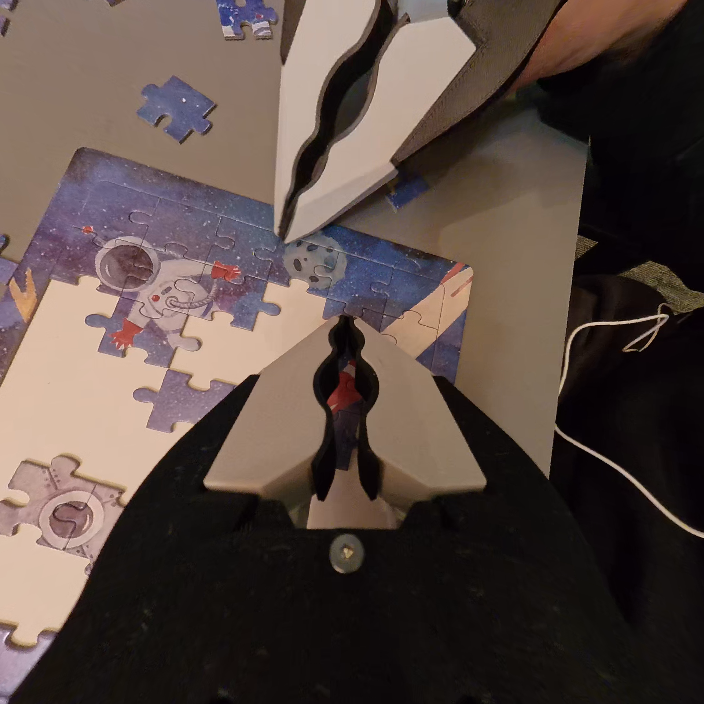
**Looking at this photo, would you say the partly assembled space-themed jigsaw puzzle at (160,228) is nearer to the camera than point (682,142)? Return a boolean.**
True

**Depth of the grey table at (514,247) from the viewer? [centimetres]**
About 17.8 centimetres.

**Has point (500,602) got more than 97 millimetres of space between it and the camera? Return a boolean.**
False

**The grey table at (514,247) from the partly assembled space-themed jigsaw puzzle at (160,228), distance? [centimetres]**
approx 19.7 centimetres

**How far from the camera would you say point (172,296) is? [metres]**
0.144 metres from the camera.

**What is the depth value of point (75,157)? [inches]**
Point (75,157) sits about 5.8 inches away.

